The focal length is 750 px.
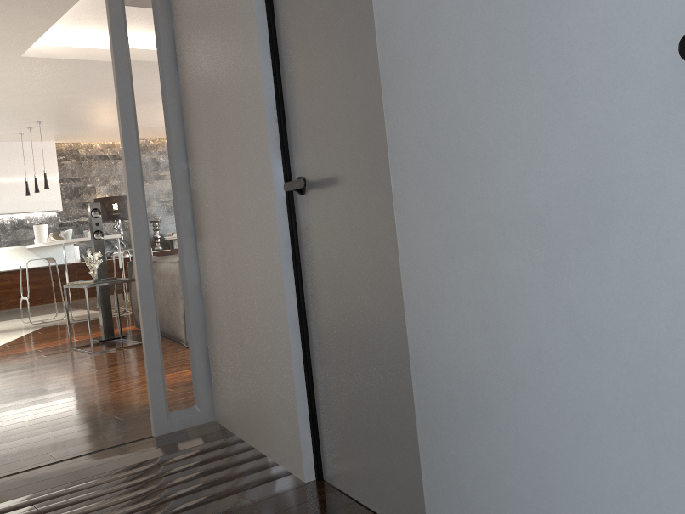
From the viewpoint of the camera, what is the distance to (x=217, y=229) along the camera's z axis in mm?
3107

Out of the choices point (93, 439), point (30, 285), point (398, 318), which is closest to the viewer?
point (398, 318)

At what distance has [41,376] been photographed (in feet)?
17.6

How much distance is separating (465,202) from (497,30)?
0.88 ft

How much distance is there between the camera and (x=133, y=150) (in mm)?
3305

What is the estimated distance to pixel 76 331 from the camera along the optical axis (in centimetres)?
814

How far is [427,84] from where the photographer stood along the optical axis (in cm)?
122

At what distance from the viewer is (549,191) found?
3.22 feet

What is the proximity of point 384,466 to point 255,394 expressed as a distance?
3.06 ft

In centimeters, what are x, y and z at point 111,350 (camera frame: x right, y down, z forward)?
(-188, 76, 631)

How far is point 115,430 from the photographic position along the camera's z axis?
3545 mm

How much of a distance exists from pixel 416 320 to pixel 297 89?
120cm

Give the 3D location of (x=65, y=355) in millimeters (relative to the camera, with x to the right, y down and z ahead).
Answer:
(-2261, 801, 6347)

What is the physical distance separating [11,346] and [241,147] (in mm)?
5662

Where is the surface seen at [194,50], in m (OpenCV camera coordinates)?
(-0.61, -0.86, 3.14)

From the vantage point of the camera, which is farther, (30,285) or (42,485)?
(30,285)

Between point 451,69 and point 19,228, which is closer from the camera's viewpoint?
point 451,69

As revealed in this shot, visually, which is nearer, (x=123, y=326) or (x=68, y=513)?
(x=68, y=513)

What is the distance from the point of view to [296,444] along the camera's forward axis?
253 centimetres

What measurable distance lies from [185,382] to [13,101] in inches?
234

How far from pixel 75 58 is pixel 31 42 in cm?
64

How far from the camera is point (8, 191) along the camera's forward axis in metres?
11.0

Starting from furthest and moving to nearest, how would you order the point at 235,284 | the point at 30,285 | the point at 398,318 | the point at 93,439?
the point at 30,285
the point at 93,439
the point at 235,284
the point at 398,318
